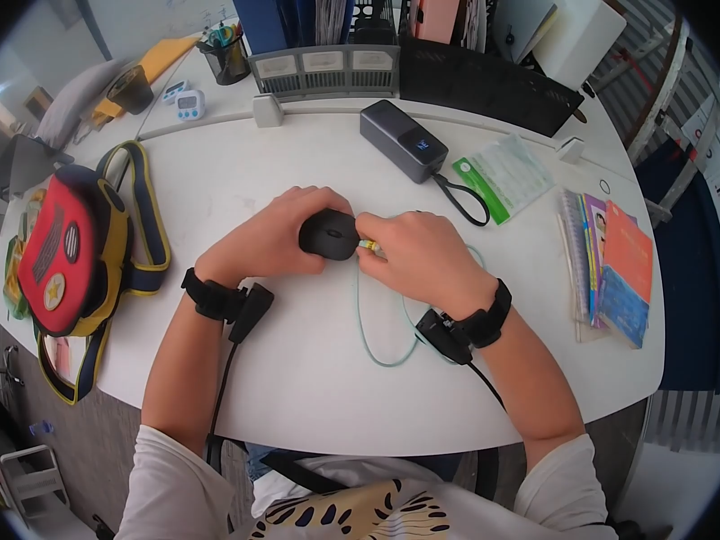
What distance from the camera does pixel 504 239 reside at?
35.6 centimetres

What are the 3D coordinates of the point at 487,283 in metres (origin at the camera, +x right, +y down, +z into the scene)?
(0.119, 0.012, 0.238)

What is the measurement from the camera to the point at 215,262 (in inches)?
9.80

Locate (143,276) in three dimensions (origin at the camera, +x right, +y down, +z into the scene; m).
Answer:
(-0.311, 0.008, 0.308)

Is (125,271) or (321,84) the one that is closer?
(125,271)

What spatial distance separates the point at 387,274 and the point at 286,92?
14.37 inches

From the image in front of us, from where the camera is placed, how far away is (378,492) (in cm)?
27.5

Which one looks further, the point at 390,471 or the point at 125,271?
the point at 390,471

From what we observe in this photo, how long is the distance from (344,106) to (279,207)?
0.256 meters

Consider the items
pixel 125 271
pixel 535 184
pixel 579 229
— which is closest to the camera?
pixel 125 271

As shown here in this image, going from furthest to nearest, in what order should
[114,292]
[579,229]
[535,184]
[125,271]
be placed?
[535,184], [579,229], [125,271], [114,292]

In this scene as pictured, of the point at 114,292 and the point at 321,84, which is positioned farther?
the point at 321,84

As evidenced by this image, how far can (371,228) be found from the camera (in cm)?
26.4

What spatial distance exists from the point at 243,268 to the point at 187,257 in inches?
5.89

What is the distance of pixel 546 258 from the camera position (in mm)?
350

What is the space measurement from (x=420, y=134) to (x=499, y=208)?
155 millimetres

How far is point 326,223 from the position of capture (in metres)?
0.303

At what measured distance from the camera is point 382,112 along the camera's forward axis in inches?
13.69

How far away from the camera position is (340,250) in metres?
0.305

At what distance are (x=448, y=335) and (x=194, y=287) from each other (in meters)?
0.263

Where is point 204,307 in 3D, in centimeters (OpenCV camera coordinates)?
(-15.2, 3.6, 23.7)

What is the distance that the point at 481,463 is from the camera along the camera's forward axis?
40.5cm

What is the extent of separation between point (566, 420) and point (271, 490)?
0.475 metres
